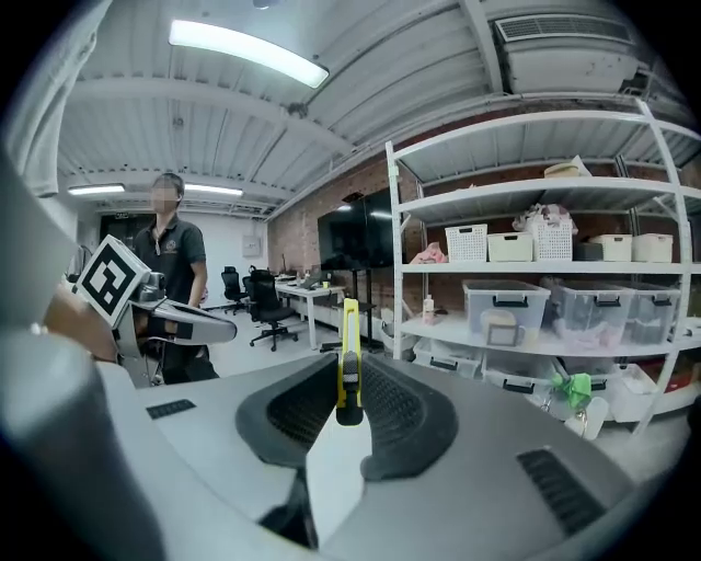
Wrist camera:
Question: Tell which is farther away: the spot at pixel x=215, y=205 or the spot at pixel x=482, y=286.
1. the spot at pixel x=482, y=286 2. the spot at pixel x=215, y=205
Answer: 2

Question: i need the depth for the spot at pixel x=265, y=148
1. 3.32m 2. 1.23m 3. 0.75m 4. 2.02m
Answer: 4

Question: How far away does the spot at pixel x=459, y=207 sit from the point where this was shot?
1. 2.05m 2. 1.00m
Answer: 2

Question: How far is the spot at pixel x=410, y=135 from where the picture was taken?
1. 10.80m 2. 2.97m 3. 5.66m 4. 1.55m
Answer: 4

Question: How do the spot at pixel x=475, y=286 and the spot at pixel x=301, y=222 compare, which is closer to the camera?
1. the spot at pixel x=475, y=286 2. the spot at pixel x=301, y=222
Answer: 1

